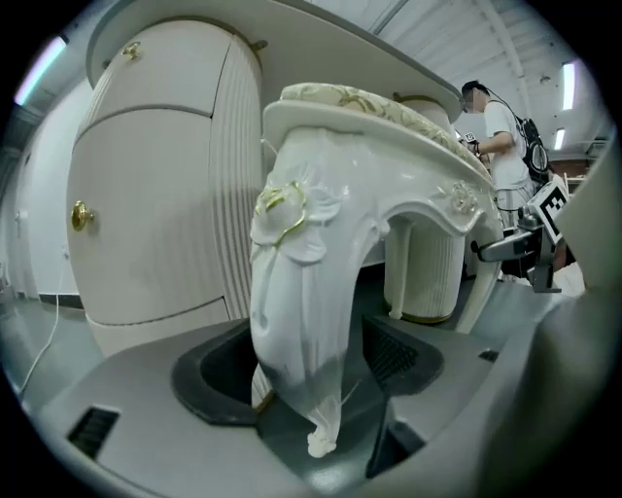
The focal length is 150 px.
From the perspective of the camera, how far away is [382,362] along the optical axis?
5.8 centimetres

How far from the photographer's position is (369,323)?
0.243ft

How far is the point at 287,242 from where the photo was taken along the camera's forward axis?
54mm
